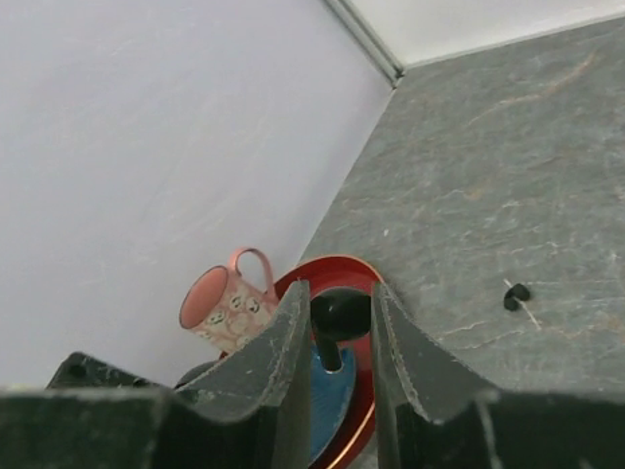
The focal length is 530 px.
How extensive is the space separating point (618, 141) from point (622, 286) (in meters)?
0.168

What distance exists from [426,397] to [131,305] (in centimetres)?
70.5

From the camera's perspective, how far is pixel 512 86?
665 mm

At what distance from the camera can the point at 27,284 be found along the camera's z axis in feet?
2.140

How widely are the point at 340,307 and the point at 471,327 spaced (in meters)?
0.391

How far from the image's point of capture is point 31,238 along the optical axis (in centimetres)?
65.1

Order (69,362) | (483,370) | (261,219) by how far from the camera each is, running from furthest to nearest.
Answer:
(261,219)
(483,370)
(69,362)

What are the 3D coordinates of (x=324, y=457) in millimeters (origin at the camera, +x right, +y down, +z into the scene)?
(12, 217, 514)

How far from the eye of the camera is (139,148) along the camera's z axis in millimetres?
715

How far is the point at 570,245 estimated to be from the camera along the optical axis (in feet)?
1.560

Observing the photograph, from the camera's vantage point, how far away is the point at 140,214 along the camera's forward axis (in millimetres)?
723

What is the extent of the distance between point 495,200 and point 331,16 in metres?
0.480

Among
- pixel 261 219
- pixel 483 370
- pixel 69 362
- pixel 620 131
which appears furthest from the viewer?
pixel 261 219

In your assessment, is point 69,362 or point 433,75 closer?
point 69,362

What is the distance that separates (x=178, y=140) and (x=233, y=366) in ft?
2.278

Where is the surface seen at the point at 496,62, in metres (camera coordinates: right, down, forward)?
(0.262, -0.245, 0.723)

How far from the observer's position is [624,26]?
1.926 ft

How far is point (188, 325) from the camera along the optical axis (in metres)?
0.638

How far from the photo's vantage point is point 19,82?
24.83 inches

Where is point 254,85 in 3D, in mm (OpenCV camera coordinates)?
(-87, -228, 807)

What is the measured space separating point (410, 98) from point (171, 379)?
55.7cm

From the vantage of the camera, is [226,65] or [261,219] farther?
[261,219]
